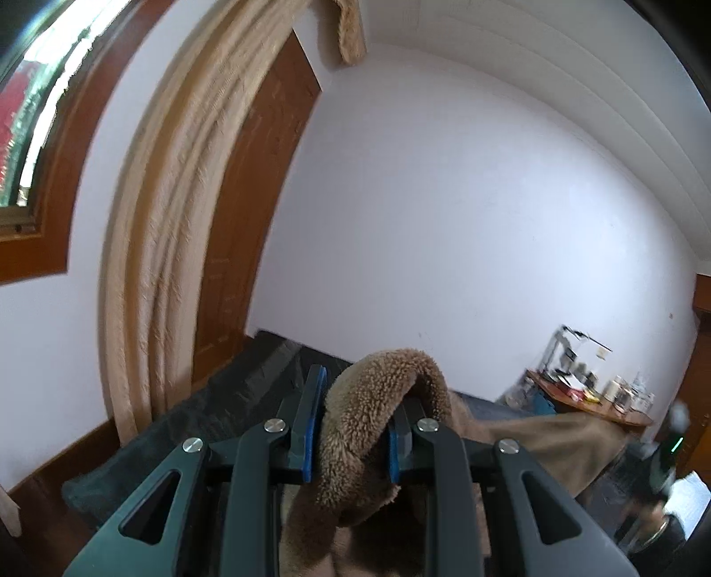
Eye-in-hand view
The camera sees the wooden door at column 253, row 221 at a depth of 143 centimetres.
Along the camera's viewing axis, pixel column 459, row 314 is 176 centimetres out.
Ranking the dark covered bed at column 213, row 408 and the beige curtain at column 177, row 221 by depth, the farther comes out as the beige curtain.
The range from the camera to pixel column 481, row 274 is 170 centimetres.
The straight-line distance between the dark covered bed at column 213, row 408 and the wooden door at column 253, row 221 is 125 centimetres.
From the lens, pixel column 245, row 190 is about 123 centimetres away.
